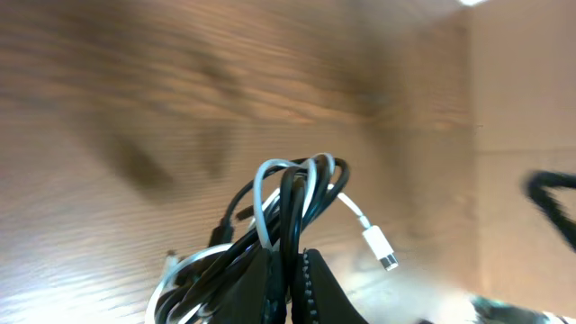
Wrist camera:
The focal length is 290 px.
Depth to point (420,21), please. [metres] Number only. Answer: 0.613
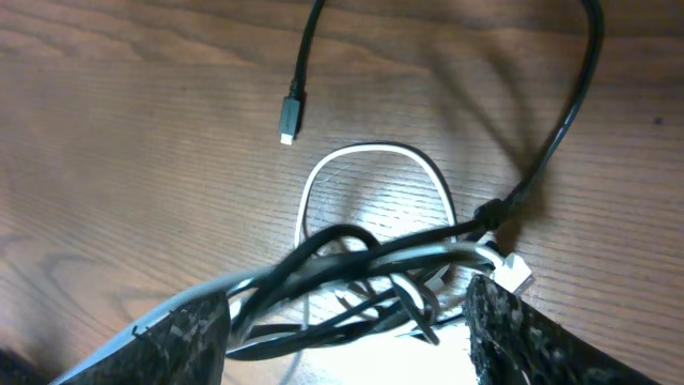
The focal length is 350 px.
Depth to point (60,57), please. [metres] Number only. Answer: 0.275
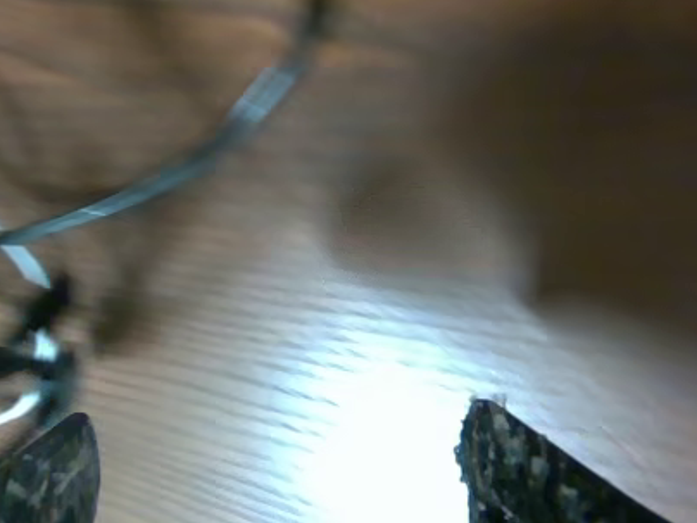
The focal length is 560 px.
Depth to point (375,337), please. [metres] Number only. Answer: 0.138
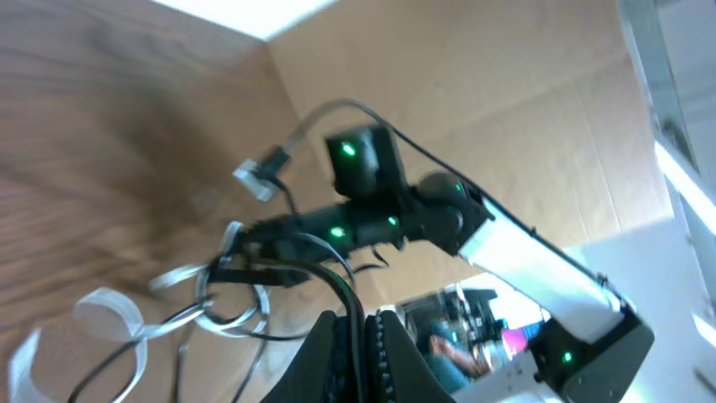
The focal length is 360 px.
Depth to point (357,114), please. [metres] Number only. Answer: 0.950
